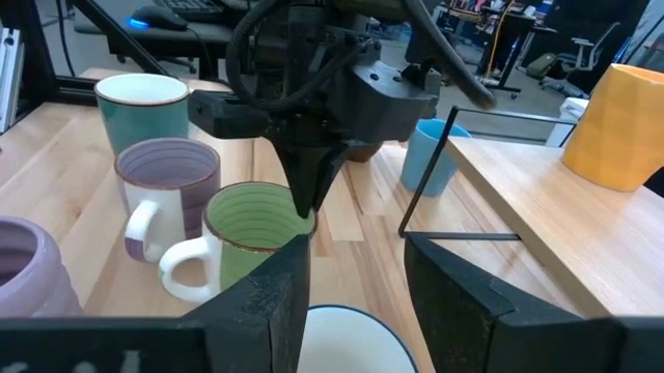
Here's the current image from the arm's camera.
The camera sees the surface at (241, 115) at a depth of 20 centimeters.
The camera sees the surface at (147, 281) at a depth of 31 centimeters.
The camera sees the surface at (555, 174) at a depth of 33 centimeters.
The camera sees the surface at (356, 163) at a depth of 57 centimeters.
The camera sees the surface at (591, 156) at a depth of 32 centimeters.
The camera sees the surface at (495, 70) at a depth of 385 centimeters.
